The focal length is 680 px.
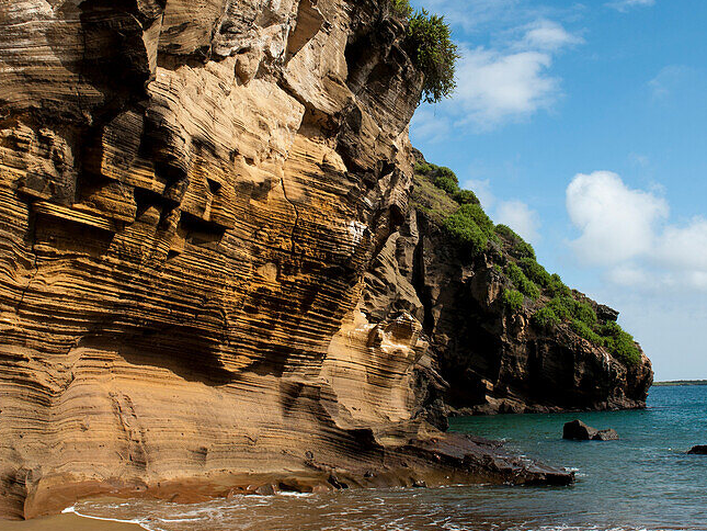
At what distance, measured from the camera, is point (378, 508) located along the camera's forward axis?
1345cm

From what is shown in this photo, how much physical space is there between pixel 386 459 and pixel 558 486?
167 inches

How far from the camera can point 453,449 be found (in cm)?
1892

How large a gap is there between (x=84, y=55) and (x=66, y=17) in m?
0.58

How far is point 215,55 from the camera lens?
43.7 feet

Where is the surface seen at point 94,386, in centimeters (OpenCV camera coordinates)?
(-464, 216, 1262)

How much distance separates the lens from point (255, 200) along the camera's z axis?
46.7ft

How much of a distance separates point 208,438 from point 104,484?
2565 millimetres

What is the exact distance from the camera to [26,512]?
33.2 ft

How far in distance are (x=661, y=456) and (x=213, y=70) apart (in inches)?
776

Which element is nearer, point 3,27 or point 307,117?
point 3,27

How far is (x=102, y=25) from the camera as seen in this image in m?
9.85

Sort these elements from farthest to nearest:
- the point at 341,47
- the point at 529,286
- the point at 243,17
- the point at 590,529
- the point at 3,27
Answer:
the point at 529,286
the point at 341,47
the point at 243,17
the point at 590,529
the point at 3,27

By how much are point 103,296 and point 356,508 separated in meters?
6.18

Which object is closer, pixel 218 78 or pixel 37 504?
pixel 37 504

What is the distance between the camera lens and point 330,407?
56.7 ft

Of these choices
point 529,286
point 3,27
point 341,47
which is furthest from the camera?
point 529,286

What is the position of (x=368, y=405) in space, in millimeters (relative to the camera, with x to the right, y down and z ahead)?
(489, 4139, 20538)

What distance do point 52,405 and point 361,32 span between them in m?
12.1

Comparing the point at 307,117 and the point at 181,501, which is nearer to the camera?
the point at 181,501

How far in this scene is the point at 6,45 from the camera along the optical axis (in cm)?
916

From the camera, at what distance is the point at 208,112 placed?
13.1 metres

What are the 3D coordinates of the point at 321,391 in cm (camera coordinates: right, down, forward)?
(-76, 309, 1713)
